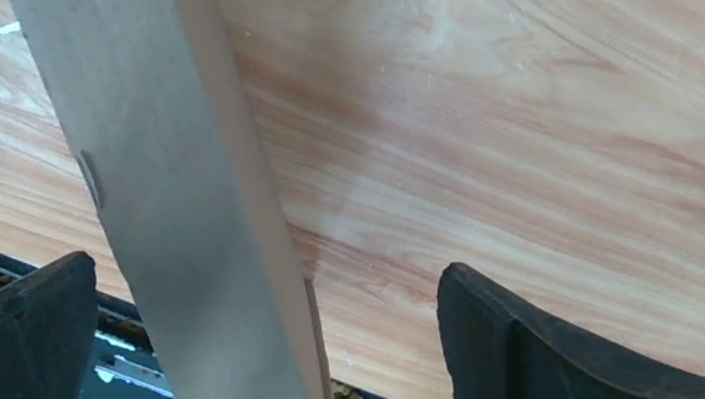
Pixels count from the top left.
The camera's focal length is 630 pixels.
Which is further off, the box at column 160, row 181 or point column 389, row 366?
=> point column 389, row 366
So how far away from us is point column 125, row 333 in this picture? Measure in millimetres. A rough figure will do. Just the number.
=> 300
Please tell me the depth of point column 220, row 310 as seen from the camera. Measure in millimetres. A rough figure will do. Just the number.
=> 146
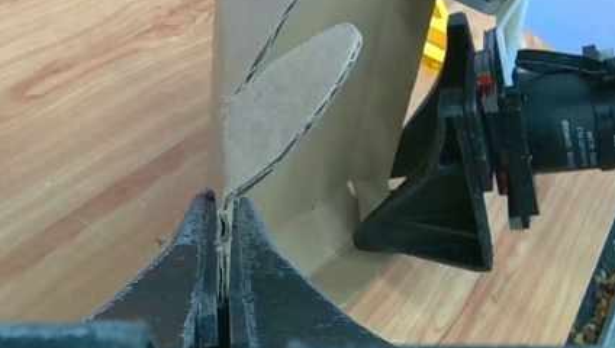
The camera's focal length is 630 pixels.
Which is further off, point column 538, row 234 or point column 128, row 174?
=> point column 538, row 234
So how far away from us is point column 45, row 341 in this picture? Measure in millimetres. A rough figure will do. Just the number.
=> 33
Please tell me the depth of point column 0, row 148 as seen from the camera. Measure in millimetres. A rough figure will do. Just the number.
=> 346
